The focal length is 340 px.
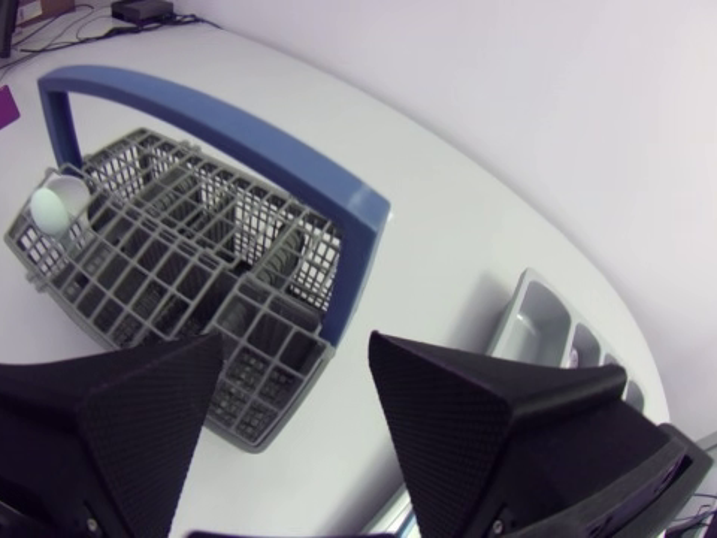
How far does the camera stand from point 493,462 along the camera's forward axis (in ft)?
0.171

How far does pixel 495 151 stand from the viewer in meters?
0.555

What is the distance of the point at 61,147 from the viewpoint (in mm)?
146

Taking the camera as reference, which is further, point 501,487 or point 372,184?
point 372,184

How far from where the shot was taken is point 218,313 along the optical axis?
15.9 cm

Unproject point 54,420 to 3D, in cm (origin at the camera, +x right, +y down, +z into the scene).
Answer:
(-4.3, 2.4, 3.1)

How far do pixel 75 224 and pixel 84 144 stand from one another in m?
0.325

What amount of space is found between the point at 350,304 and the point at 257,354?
0.175 ft

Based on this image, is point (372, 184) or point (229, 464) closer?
point (229, 464)

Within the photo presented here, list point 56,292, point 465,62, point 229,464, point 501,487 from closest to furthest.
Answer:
1. point 501,487
2. point 56,292
3. point 229,464
4. point 465,62

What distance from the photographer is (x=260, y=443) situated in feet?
0.441

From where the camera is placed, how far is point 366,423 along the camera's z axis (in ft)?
0.883

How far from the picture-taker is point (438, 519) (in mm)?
69

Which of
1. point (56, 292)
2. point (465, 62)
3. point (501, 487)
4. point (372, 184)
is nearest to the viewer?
point (501, 487)

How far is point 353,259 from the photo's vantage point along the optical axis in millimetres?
118

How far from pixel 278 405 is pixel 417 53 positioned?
60.0 cm

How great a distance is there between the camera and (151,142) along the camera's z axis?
0.704 ft

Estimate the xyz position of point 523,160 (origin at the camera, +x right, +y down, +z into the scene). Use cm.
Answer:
(30.0, -18.4, 53.3)

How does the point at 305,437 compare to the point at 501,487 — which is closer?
the point at 501,487

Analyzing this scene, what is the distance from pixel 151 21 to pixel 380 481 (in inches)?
43.66

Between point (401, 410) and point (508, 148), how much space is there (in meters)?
0.570

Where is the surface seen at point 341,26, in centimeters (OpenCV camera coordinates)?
(-1.4, -47.8, 54.9)

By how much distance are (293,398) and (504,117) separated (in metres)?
0.557
